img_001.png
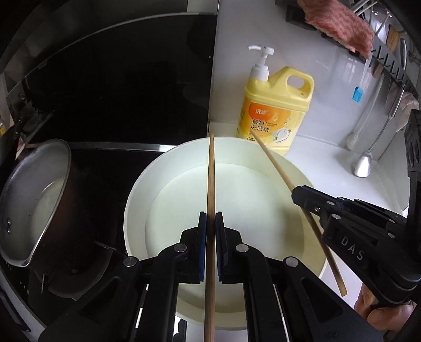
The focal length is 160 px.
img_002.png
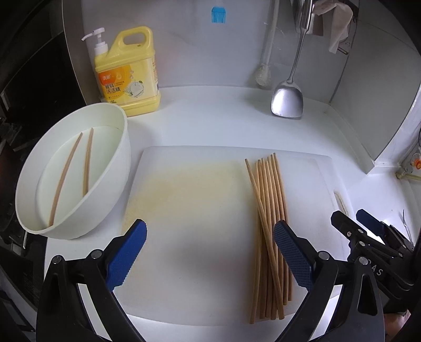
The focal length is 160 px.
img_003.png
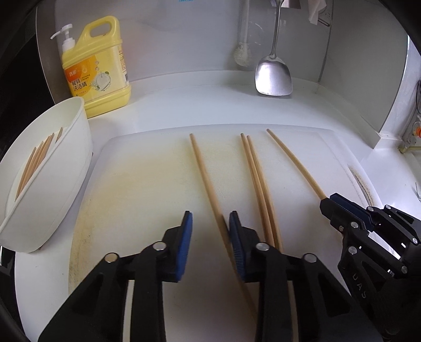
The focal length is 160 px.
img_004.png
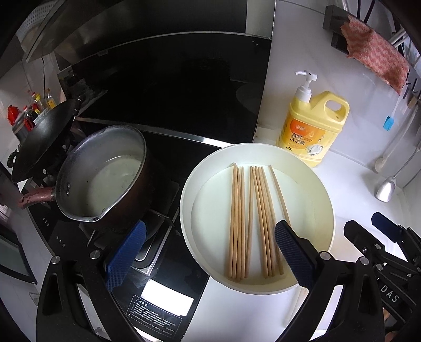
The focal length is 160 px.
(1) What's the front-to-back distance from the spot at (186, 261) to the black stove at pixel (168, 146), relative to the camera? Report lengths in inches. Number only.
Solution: 6.5
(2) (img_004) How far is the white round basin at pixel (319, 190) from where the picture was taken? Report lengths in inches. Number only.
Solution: 11.1
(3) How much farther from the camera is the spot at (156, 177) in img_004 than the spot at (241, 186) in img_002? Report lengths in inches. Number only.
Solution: 3.1
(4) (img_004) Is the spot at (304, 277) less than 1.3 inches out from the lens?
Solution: No
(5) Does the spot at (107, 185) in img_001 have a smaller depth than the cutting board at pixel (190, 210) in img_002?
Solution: No
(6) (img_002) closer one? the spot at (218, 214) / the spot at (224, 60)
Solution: spot at (218, 214)
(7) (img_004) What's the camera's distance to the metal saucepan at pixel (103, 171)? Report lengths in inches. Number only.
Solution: 12.0
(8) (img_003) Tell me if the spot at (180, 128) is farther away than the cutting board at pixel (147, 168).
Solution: Yes
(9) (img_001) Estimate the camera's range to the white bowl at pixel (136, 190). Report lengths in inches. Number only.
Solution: 8.0
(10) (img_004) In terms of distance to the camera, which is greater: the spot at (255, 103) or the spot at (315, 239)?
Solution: spot at (255, 103)
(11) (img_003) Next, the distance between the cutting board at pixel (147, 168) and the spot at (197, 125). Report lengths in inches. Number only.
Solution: 4.3
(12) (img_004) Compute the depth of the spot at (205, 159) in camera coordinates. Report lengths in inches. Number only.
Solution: 11.9
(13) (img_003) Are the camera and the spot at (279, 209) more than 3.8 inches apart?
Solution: Yes
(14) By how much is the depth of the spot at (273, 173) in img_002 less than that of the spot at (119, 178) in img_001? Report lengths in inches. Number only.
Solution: 2.2
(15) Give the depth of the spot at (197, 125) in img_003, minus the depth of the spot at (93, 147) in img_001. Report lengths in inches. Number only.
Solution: -4.7
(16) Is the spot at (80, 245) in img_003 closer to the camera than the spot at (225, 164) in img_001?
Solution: Yes
